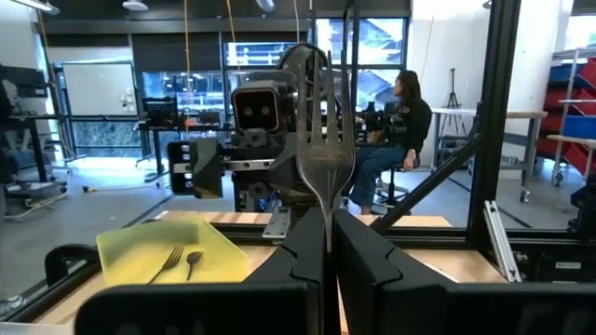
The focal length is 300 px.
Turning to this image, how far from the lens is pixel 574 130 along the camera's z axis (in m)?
3.401

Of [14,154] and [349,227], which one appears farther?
[14,154]

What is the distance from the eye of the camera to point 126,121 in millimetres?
4615

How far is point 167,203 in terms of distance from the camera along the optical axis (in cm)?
325.9

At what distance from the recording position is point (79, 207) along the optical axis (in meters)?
3.137

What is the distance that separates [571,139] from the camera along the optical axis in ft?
10.734

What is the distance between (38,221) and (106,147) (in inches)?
85.54

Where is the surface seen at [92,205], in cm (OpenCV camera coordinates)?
(-222.8, 37.1, 319.6)

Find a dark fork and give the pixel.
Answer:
[326,142]

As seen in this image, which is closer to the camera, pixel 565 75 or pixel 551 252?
pixel 551 252

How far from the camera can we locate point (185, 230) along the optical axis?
2.098 ft

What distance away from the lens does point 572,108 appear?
3620mm

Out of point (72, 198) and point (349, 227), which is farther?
point (72, 198)

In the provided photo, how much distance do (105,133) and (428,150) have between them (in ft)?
16.332

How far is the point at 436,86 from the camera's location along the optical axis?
15.101 feet

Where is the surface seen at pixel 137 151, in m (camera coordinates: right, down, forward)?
(-2.565, -0.302, 4.700)

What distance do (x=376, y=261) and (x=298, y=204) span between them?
0.572 m

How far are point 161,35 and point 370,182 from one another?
12.895ft
